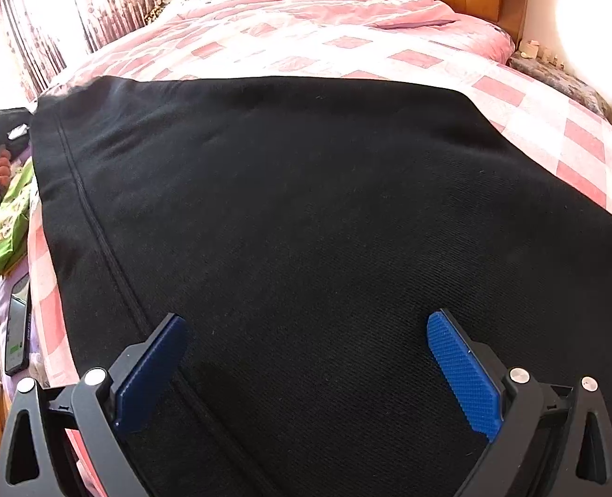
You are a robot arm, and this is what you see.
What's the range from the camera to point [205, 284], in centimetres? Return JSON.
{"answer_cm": 14.7}
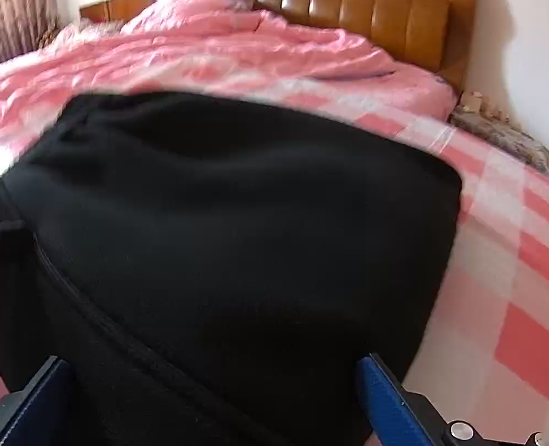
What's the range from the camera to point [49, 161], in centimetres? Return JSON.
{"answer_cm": 18.9}
